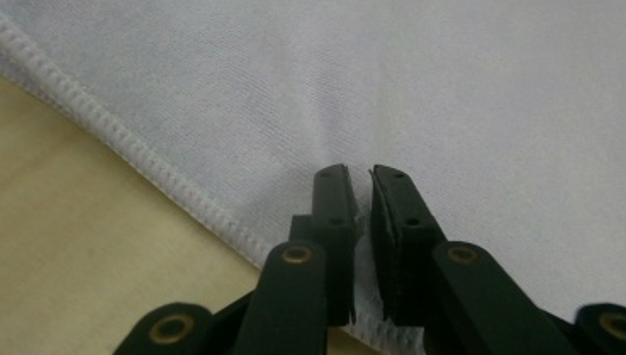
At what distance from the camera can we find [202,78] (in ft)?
0.454

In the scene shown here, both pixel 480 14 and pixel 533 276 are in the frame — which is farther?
pixel 480 14

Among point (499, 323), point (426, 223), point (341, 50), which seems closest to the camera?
point (499, 323)

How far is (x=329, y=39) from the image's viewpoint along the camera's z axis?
16.8 cm

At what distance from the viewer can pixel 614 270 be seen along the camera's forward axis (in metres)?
0.141

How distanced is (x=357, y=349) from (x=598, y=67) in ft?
0.686

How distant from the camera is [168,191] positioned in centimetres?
10.4

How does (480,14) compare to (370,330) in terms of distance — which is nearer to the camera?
(370,330)

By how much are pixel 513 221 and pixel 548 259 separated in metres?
0.018

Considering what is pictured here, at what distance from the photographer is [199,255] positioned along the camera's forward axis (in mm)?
98

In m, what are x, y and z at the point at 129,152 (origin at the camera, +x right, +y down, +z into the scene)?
(-0.052, -0.007, 0.106)

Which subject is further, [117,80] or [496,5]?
[496,5]

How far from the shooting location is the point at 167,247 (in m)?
0.108

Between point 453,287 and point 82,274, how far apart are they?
10.1 cm

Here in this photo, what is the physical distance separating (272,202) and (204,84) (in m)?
0.056

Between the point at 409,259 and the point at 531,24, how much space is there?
194mm

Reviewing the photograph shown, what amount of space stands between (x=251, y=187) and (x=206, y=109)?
0.036 metres

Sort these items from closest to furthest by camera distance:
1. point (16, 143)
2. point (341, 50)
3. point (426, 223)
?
point (426, 223) → point (16, 143) → point (341, 50)

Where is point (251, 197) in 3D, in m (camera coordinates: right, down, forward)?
(-0.018, 0.006, 0.112)

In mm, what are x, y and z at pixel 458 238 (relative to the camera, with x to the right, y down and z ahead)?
(52, 22, 129)

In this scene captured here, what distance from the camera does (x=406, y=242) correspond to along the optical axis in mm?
78

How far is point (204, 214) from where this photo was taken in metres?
0.102

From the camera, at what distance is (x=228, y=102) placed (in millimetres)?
135
